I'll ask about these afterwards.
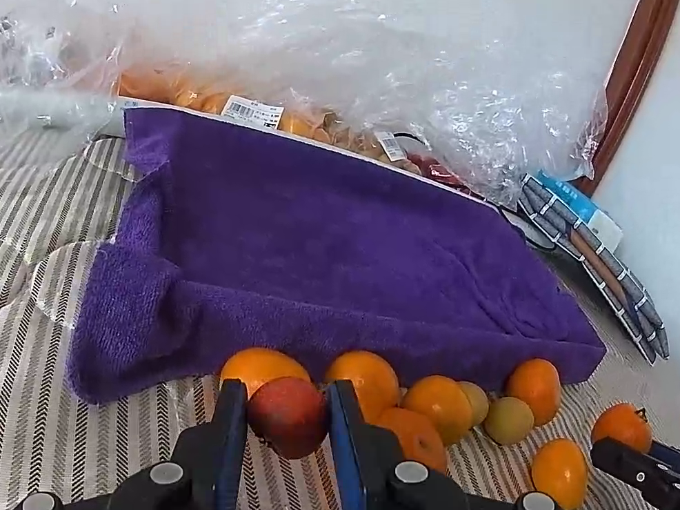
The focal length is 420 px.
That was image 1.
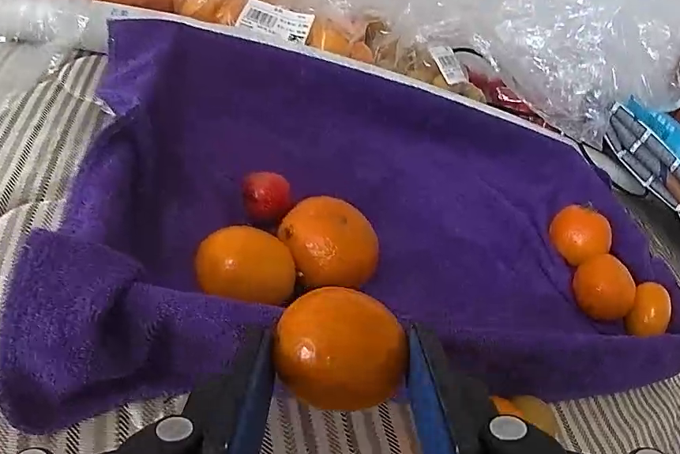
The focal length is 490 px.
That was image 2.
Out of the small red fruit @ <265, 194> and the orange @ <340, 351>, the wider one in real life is the orange.
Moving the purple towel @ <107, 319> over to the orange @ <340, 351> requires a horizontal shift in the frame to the right.
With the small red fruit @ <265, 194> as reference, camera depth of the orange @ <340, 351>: closer.
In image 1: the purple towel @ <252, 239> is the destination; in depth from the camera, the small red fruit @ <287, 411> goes farther
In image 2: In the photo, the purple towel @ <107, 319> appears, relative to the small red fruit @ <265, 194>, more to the left.
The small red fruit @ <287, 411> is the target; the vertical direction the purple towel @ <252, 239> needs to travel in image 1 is down.
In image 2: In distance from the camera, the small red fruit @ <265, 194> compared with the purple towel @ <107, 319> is farther.
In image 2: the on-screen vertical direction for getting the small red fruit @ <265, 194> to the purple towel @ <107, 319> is down
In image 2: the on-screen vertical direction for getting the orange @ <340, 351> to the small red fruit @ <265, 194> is up
